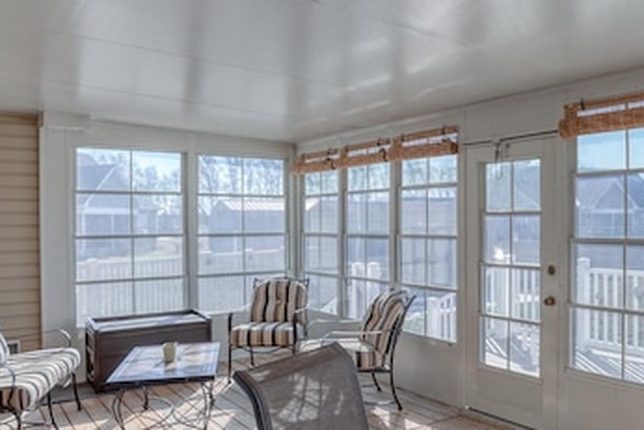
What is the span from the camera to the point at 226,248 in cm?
657

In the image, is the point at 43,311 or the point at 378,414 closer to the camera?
the point at 378,414

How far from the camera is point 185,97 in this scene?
4.65 meters

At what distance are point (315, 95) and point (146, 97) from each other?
51.9 inches

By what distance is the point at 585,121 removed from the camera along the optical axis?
11.5ft

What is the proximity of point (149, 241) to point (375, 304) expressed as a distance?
8.08ft

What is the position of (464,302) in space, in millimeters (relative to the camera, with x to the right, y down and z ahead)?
(1156, 706, 4492)

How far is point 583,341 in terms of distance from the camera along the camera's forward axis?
11.7ft

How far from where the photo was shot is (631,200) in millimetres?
3274

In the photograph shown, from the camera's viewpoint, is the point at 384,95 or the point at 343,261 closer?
the point at 384,95

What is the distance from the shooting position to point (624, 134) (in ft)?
11.0

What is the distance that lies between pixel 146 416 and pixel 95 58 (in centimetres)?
270

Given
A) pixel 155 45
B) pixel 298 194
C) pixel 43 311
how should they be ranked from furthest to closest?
1. pixel 298 194
2. pixel 43 311
3. pixel 155 45

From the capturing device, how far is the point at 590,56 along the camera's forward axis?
10.0ft

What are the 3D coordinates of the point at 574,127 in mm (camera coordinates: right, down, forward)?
(1652, -577, 3560)

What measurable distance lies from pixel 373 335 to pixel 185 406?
163 cm

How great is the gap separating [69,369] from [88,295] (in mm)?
1312

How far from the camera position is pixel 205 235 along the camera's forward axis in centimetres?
644

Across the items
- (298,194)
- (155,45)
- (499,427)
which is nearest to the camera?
(155,45)

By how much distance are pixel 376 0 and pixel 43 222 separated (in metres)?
4.26

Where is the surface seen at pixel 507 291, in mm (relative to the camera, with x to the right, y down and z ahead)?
(1402, 576, 4153)

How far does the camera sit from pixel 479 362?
438cm

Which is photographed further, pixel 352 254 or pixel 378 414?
pixel 352 254
